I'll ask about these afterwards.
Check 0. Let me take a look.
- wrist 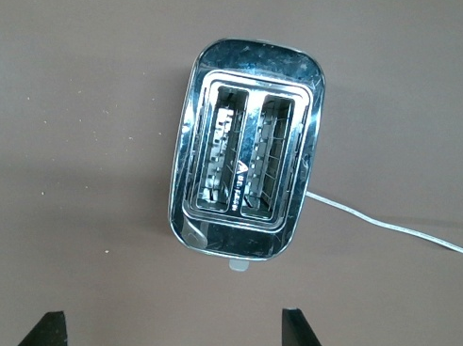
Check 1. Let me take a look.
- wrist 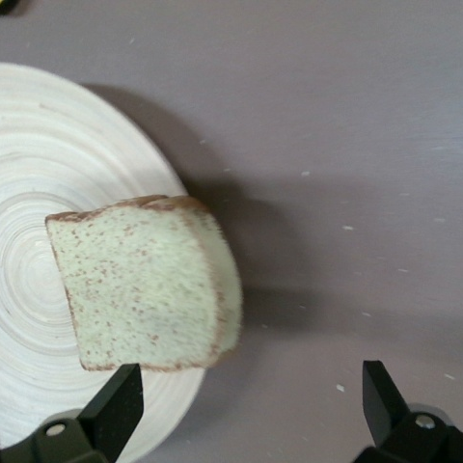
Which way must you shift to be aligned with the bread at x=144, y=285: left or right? left
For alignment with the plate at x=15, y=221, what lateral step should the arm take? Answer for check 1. 19.3 cm to the left
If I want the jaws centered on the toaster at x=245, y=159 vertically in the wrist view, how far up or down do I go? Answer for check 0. 5.8 cm up
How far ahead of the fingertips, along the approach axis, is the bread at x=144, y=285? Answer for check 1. 6.4 cm
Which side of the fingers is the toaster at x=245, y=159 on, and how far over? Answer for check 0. 6.6 cm to the right
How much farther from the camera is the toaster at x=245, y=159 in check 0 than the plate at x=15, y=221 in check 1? 12.2 cm
